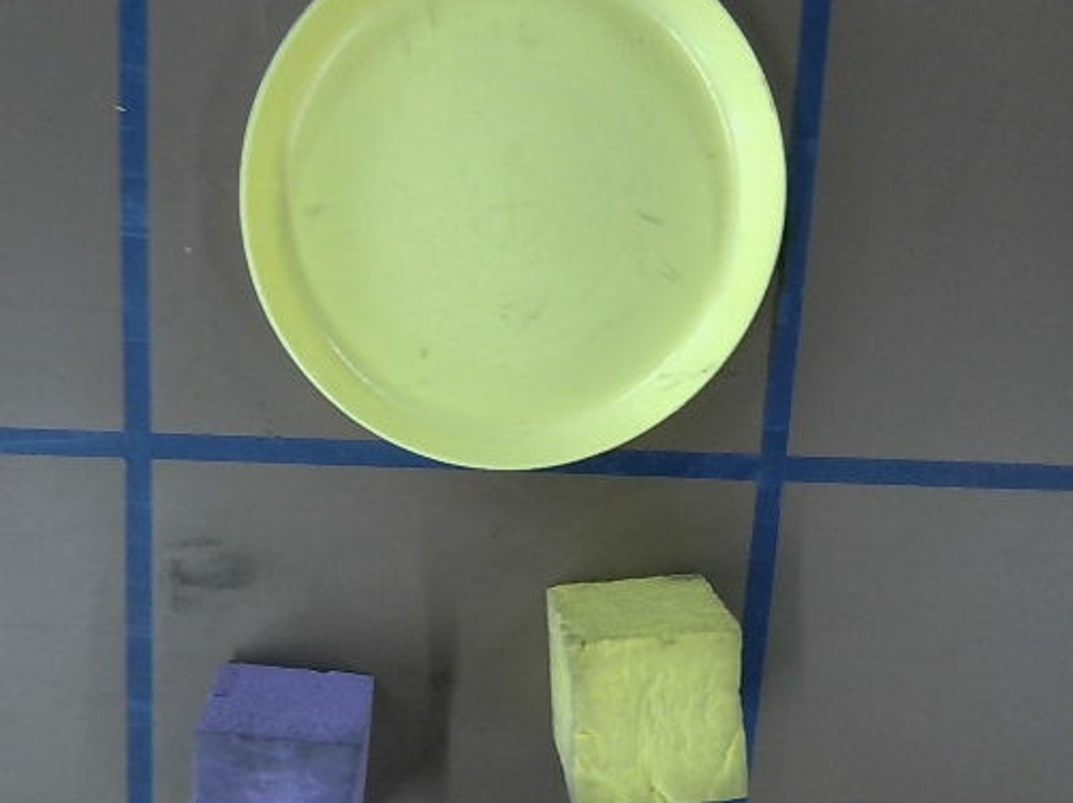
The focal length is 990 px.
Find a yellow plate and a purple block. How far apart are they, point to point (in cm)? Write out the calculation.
Yellow plate: pixel (511, 203), depth: about 35.5 cm
Purple block: pixel (281, 780), depth: about 33.4 cm
Gap in the image plane: about 21.6 cm
Depth gap = 35.5 - 33.4 = 2.1 cm
Total distance = sqrt(gap in the image plane^2 + depth gap^2) = sqrt(21.6^2 + 2.1^2) = 21.7 cm
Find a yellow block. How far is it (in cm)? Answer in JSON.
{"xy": [648, 690], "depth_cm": 32.9}
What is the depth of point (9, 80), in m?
0.348
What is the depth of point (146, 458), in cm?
37.3
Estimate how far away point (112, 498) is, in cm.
37.6
